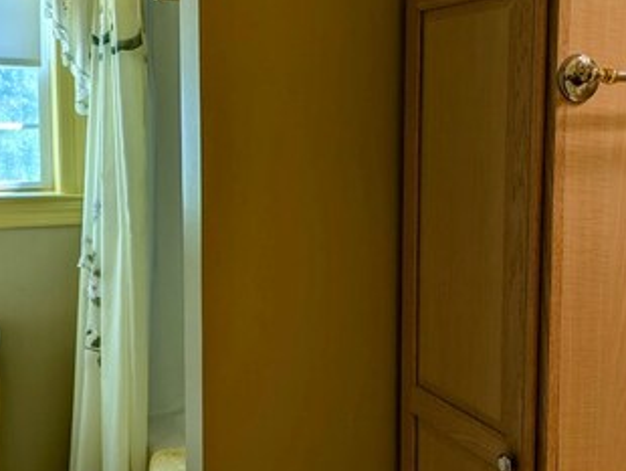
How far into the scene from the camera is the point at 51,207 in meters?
2.95

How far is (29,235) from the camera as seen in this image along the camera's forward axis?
2951 mm

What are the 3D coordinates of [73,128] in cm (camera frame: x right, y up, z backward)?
(-84, 38, -298)

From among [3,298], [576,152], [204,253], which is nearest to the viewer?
[576,152]

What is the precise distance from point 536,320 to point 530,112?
0.95 ft

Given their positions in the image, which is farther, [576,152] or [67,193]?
[67,193]

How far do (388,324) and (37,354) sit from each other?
6.14 feet

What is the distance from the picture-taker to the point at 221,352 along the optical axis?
4.64ft

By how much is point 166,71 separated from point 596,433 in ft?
6.46

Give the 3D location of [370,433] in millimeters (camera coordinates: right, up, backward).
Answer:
(106, -360, -1538)

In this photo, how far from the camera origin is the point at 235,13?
53.7 inches

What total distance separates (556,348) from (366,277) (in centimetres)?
43

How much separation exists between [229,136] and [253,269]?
0.74 ft

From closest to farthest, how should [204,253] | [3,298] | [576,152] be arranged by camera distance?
[576,152] < [204,253] < [3,298]

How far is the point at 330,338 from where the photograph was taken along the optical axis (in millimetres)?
1482

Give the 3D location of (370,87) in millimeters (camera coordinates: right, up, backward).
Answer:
(102, 260, -1462)

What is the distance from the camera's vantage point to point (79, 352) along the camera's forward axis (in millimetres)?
2823

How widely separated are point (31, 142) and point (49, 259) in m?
0.42

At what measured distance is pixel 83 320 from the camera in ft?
9.19

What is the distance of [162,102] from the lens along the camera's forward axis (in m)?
2.76

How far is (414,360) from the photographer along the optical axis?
58.0 inches

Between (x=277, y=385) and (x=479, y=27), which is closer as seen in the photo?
(x=479, y=27)

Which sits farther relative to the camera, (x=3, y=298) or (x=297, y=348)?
(x=3, y=298)
